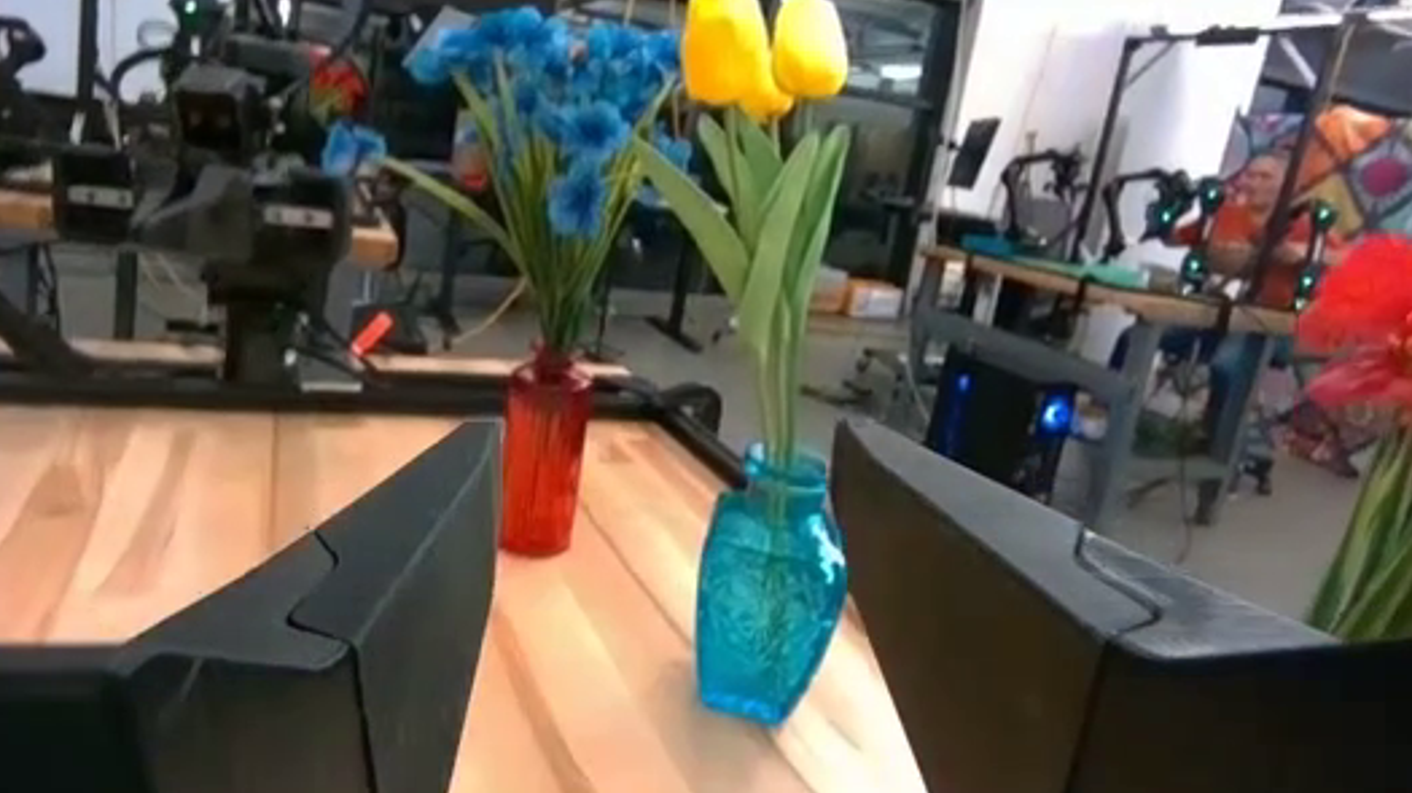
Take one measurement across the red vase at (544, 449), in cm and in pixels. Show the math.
Physical span ≈ 13.3 cm
Opposite edges: (531, 557), (557, 349)
Span in the image = √((557 - 531)² + (557 - 349)²) = 210 px
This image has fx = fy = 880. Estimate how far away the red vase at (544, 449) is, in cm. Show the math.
Depth = focal length × physical span / span in the image = 880 × 13.3 / 210 = 55.7 cm
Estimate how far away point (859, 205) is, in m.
5.788
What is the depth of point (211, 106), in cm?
55.2
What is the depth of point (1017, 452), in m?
3.098
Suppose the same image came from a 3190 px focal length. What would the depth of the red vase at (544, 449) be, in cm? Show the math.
Depth = focal length × physical span / span in the image = 3190 × 13.3 / 210 = 202.0 cm
